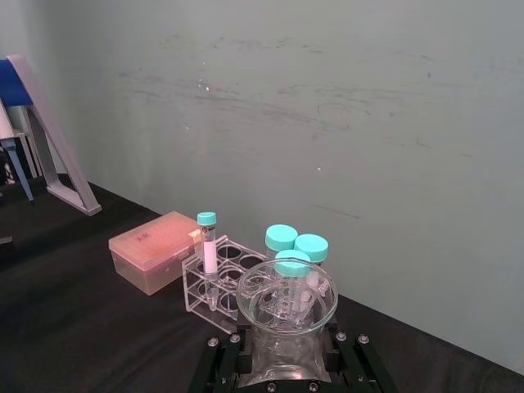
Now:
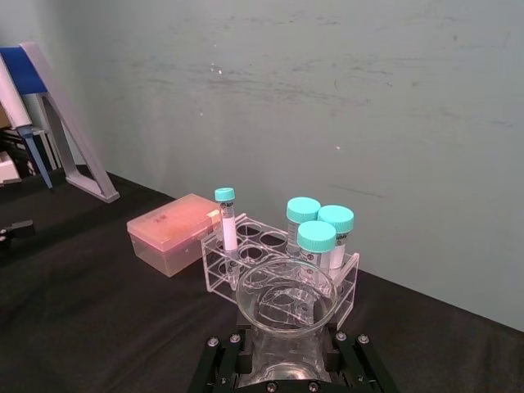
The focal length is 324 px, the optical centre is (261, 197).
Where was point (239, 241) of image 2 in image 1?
[219, 263]
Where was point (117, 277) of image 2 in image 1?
[96, 294]
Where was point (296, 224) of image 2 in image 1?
[274, 251]
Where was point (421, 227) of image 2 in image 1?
[395, 248]
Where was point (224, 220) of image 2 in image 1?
[205, 243]
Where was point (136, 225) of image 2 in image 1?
[117, 243]
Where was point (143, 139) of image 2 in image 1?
[127, 149]
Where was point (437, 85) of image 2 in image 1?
[412, 117]
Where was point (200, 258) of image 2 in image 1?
[180, 277]
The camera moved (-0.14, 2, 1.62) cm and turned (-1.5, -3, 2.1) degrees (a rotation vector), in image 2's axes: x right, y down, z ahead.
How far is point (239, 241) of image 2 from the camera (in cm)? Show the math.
Match in image 1: (219, 263)
Lens distortion: small
Without the rotation = (219, 263) rotated by (1.5, 3, -2.1) degrees = (239, 255)
Parallax in y = 255 − 241 = 14 px
Pixels from centre = 255 − 197 = 58 px
Depth = (focal length × move down − pixels from centre × move ahead) ÷ parallax = (324 × 2 − 58 × 1.62) ÷ 14 = (648 − 93.96) ÷ 14 = 554.04 ÷ 14 = 39.6 cm
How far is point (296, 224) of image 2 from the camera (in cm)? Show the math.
Match in image 1: (274, 251)
Lens distortion: small
Without the rotation = (274, 251) rotated by (1.5, 3, -2.1) degrees = (293, 242)
Parallax in y = 242 − 224 = 18 px
Pixels from centre = 242 − 197 = 45 px
Depth = (focal length × move down − pixels from centre × move ahead) ÷ parallax = (324 × 2 − 45 × 1.62) ÷ 18 = (648 − 72.9) ÷ 18 = 575.1 ÷ 18 = 32.0 cm
